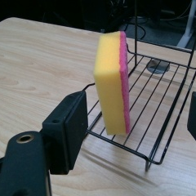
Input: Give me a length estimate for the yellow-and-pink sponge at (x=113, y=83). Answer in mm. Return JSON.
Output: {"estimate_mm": 122}
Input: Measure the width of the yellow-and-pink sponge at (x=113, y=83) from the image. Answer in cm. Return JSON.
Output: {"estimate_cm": 3.0}
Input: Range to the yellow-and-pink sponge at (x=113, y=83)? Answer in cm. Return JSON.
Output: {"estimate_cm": 16.3}
